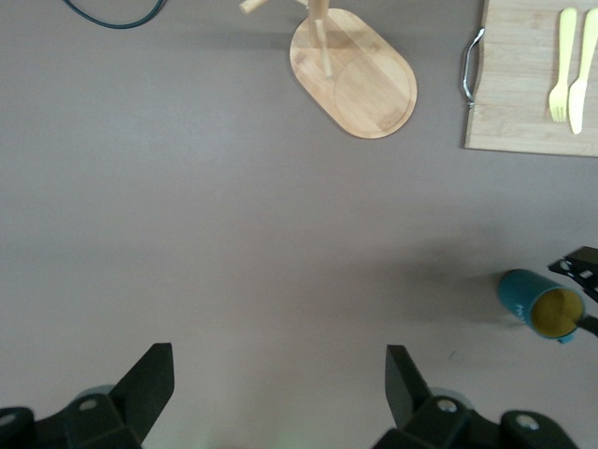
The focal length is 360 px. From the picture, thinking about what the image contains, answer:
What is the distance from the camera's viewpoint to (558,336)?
1.743ft

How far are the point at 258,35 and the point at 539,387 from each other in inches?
30.46

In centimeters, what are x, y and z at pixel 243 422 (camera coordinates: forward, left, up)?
(67.9, 11.0, -36.5)

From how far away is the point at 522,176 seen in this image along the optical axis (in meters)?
0.584

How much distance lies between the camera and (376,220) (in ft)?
1.983

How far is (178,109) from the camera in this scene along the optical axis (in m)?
0.585

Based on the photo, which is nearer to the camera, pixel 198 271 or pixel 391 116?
pixel 391 116

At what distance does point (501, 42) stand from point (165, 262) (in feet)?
2.096

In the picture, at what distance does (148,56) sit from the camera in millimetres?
573

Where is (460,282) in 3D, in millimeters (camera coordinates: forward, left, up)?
(618, -271, -92)

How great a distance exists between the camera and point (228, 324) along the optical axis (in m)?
0.645

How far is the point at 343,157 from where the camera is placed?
1.932 ft

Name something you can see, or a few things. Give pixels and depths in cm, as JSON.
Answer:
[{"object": "cup", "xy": [542, 304], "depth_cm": 57.1}, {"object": "rack", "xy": [356, 85], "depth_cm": 56.0}]

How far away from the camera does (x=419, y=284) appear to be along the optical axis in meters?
0.621

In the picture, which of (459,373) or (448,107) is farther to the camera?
(459,373)

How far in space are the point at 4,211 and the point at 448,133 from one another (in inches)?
30.03

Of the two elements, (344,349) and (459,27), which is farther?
(344,349)

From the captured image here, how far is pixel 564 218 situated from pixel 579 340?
8.70 inches
